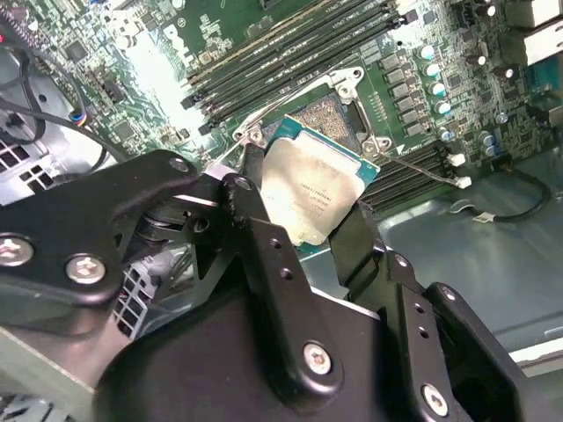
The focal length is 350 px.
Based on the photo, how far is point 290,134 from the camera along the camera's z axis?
13.4 centimetres

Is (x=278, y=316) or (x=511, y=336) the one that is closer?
(x=278, y=316)

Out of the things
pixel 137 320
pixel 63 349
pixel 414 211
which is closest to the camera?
pixel 63 349

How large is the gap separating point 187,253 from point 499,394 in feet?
0.938

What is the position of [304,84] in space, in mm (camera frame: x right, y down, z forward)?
(16, -82, 229)

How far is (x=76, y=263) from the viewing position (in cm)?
6.0

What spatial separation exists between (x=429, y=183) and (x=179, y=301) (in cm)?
26.1

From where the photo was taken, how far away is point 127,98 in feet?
0.822

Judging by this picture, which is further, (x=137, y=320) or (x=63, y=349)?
(x=137, y=320)

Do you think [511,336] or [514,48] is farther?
[514,48]

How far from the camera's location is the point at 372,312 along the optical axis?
0.095 m

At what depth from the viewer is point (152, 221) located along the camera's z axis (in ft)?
0.328

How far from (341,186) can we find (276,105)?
12.8 centimetres

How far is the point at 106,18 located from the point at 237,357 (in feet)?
0.807

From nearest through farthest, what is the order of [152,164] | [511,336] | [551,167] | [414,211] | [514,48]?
[152,164]
[511,336]
[514,48]
[551,167]
[414,211]

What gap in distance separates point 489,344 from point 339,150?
0.270 ft

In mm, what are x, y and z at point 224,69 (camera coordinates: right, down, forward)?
(-38, -96, 237)

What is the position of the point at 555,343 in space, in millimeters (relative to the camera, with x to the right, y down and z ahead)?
(122, 60, 153)

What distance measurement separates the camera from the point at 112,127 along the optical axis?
0.262m

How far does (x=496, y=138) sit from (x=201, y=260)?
0.253 m

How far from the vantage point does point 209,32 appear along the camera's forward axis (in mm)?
228

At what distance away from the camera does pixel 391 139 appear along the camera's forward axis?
0.262 metres

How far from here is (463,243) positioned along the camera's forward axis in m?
0.240
